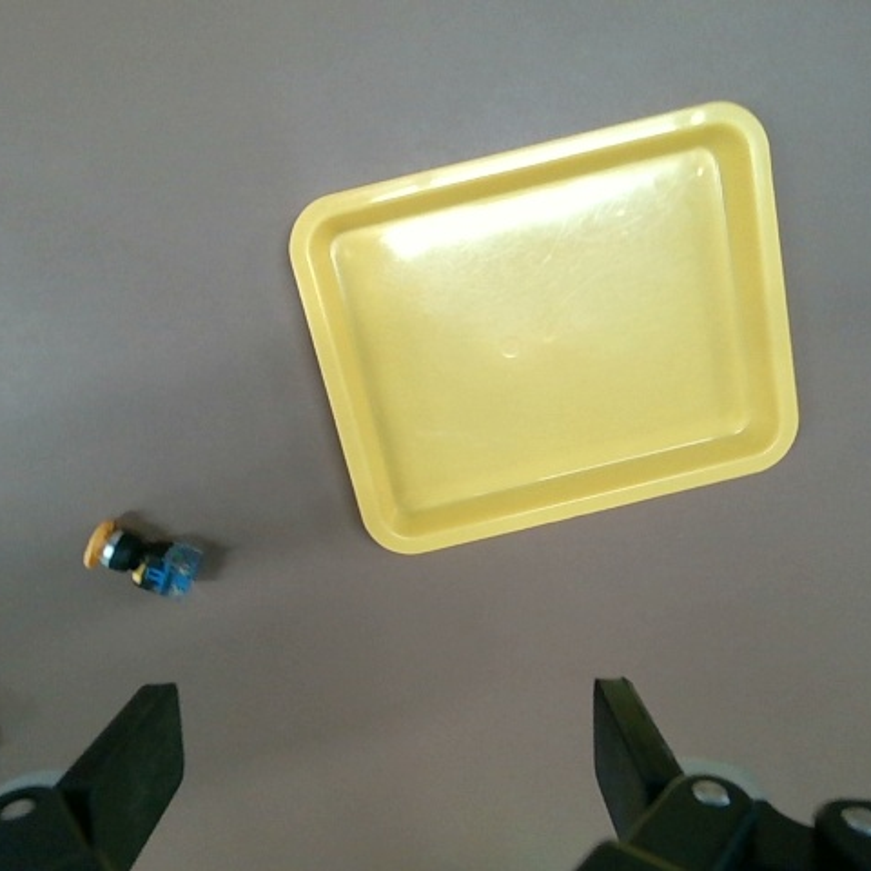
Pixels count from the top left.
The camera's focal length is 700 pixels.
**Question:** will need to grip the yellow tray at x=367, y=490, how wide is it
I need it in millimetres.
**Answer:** Close to 333 millimetres.

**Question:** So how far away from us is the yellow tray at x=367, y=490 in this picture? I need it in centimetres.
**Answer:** The camera is 51.9 centimetres from the yellow tray at x=367, y=490.

